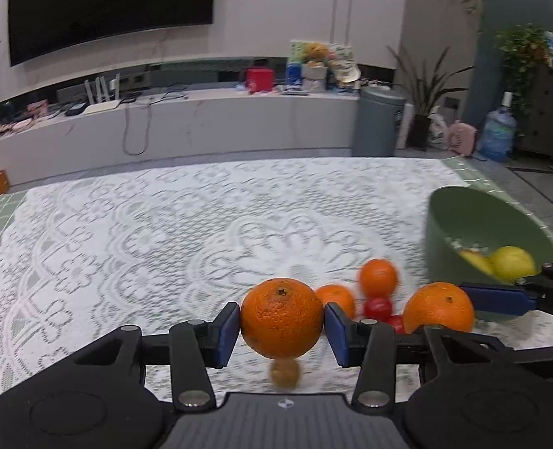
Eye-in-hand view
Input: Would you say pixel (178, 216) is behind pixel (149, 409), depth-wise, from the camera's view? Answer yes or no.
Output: yes
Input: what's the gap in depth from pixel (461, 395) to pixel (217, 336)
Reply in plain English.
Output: Around 5.3 cm, I think.
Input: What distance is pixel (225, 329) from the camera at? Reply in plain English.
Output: Somewhere near 11.3 cm.
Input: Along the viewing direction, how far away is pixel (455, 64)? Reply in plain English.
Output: 176.6 cm from the camera.
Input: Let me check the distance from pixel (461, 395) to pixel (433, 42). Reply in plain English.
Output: Around 232.8 cm, point to point.
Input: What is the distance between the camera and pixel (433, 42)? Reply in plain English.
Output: Somewhere near 165.4 cm.
